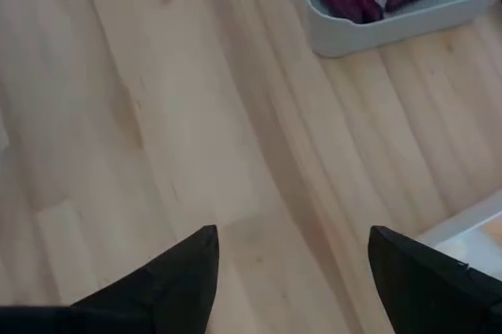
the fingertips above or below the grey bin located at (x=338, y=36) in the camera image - below
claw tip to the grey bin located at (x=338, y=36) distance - 232 millimetres
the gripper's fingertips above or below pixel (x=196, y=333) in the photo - above
